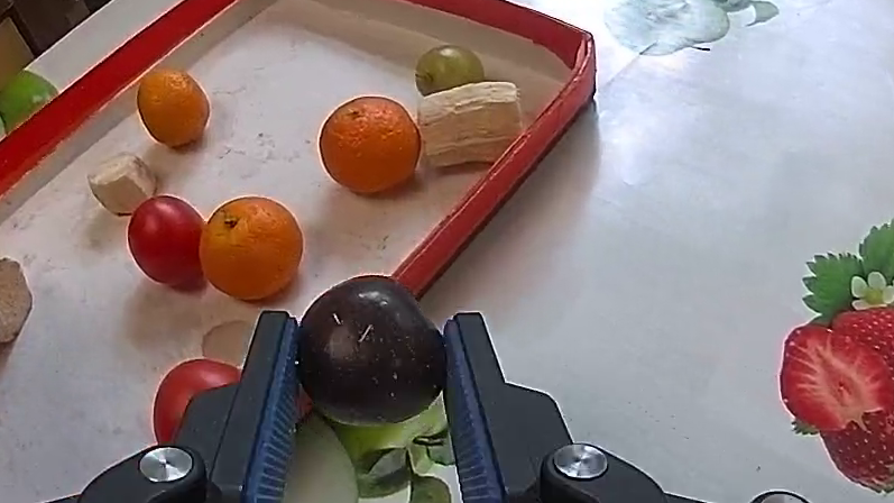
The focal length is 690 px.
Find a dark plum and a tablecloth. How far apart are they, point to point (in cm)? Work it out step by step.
Dark plum: pixel (372, 365), depth ≈ 10.6 cm
Tablecloth: pixel (740, 168), depth ≈ 22.5 cm
Offset across the image ≈ 13.8 cm
Depth offset = 22.5 - 10.6 = 11.9 cm
Total distance = √(offset across the image² + depth offset²) = √(13.8² + 11.9²) = 18.2 cm
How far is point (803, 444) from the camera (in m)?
0.153
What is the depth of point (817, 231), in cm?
19.7
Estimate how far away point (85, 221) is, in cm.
28.8
